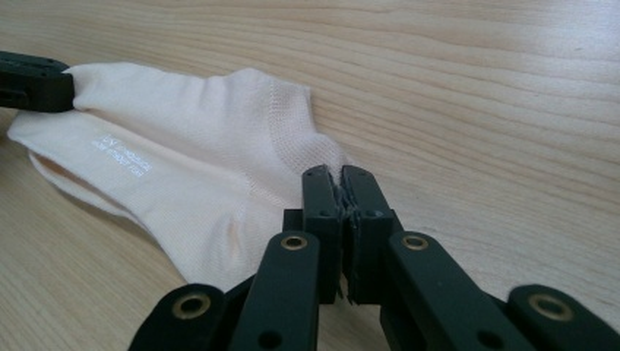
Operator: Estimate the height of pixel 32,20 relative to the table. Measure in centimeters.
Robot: around 0.0 centimetres
